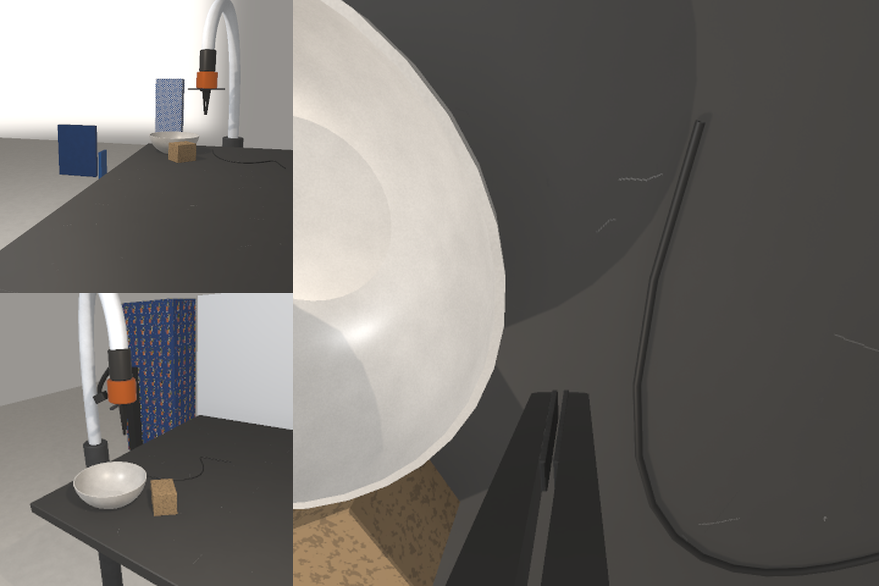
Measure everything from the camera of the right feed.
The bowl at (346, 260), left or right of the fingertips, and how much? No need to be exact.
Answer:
Close to 10 centimeters left.
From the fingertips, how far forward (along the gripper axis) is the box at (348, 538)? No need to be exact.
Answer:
About 8 centimeters.
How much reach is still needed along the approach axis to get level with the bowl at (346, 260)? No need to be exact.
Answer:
13 centimeters or so.
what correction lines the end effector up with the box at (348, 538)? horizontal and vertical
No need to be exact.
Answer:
It needs 9 centimeters left and 12 centimeters down.
